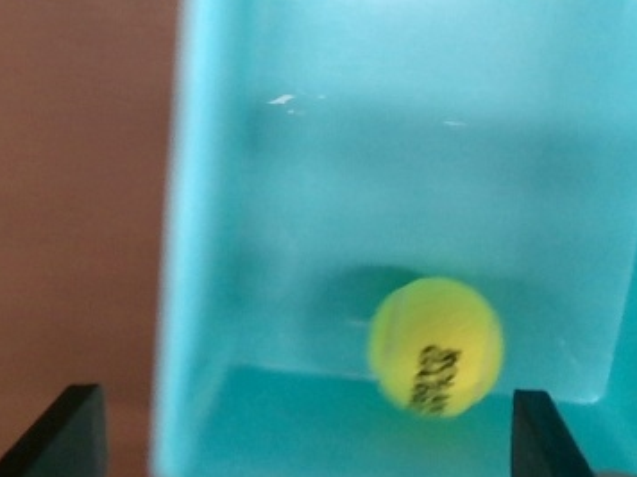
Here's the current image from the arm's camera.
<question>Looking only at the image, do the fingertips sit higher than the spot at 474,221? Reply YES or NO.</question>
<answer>NO.</answer>
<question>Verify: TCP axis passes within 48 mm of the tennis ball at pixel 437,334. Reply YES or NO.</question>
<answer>NO</answer>
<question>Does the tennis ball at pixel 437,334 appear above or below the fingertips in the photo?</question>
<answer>The tennis ball at pixel 437,334 appears above the fingertips in the photo.</answer>
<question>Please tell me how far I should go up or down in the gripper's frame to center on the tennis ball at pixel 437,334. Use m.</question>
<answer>The TCP, moving up or down in the tool frame to center on the tennis ball at pixel 437,334, needs to go 0.04 m down.</answer>
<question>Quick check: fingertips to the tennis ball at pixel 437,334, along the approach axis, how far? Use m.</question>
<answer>The forward offset of the tennis ball at pixel 437,334 from the gripper's fingertips along the gripper's axis is 0.16 m.</answer>
